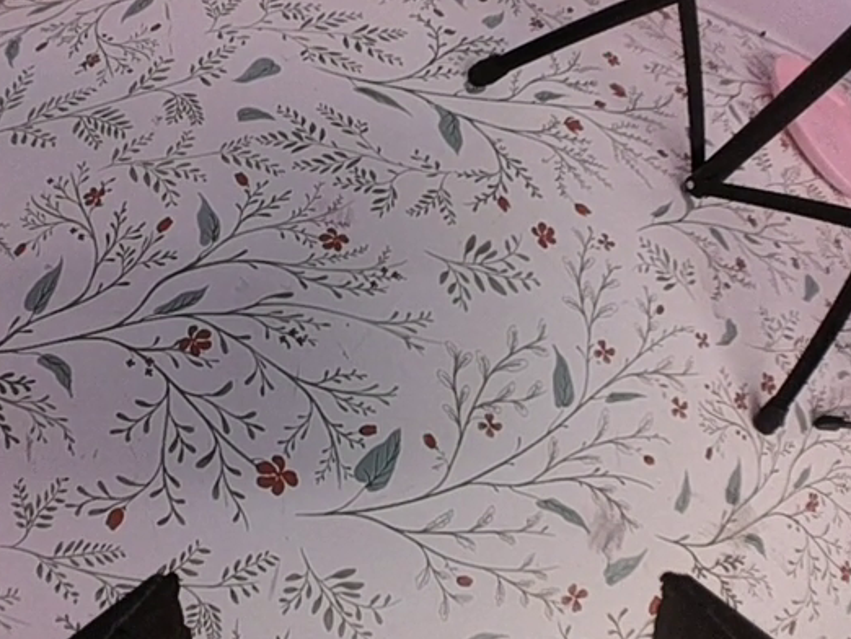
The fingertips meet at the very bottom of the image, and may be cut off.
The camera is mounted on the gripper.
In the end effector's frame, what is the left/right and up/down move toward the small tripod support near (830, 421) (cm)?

right by 31.6 centimeters, then down by 12.2 centimeters

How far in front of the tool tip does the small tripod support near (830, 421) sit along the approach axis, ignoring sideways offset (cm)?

21.9 centimeters

